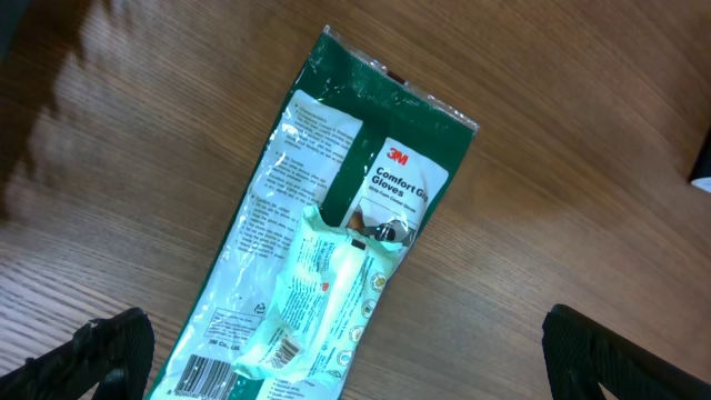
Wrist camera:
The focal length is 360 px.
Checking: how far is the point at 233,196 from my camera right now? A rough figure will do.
I'd estimate 10in.
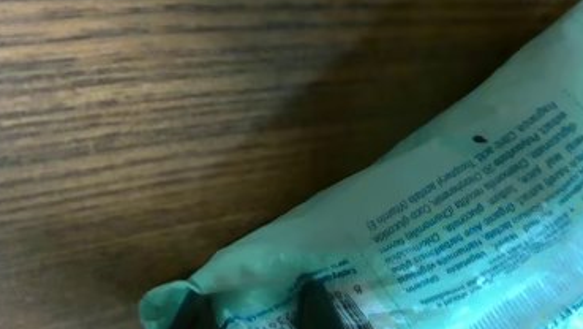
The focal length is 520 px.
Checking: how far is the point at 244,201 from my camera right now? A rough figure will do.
I'd estimate 4in.
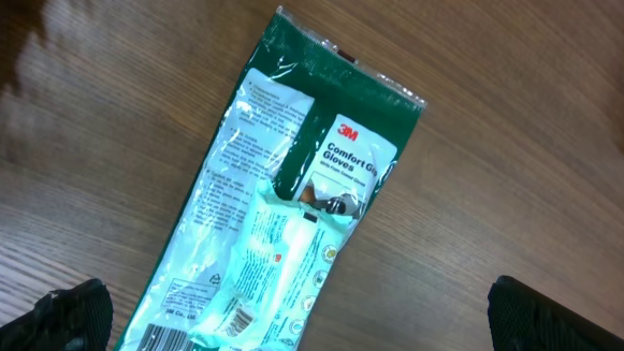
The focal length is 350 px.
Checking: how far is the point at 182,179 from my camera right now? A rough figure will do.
I'd estimate 10in.
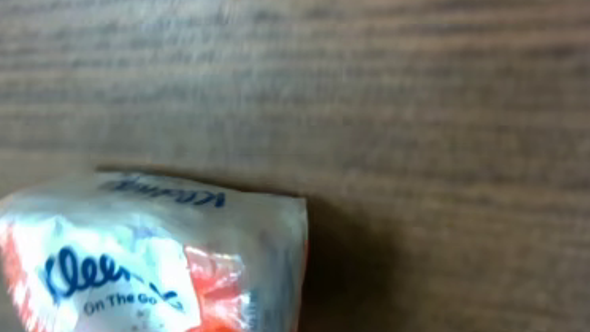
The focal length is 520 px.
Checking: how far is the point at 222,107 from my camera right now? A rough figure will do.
I'd estimate 4in.
